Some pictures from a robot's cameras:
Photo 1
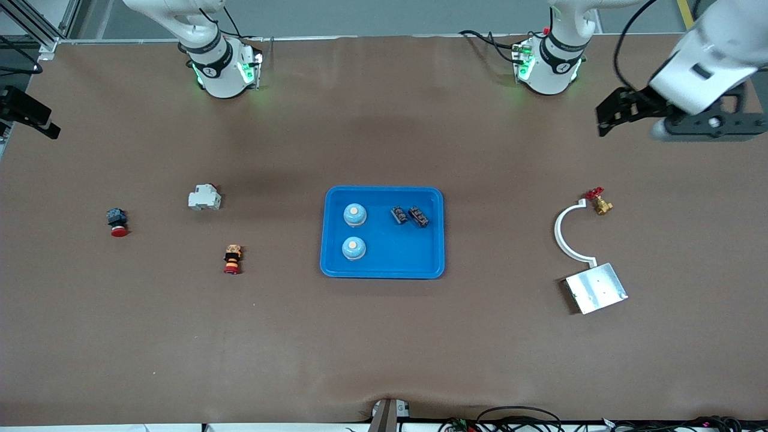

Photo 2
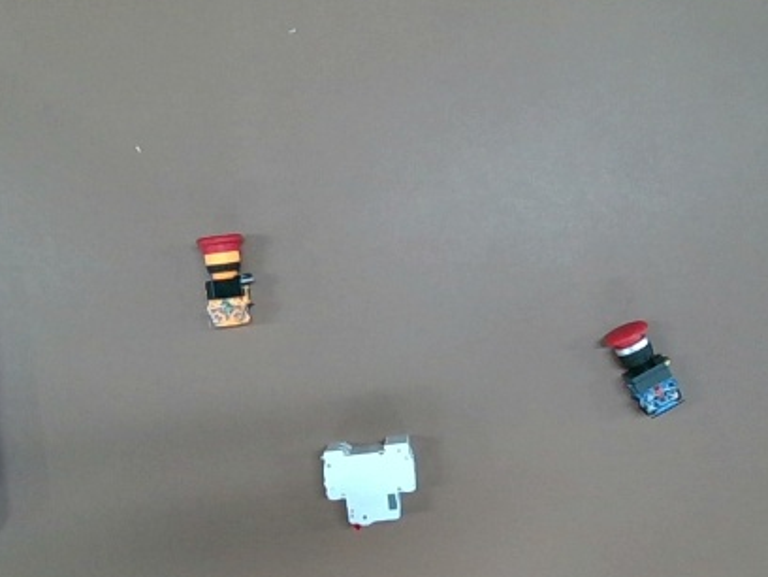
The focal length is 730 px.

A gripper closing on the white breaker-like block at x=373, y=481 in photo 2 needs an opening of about 7.7 centimeters.
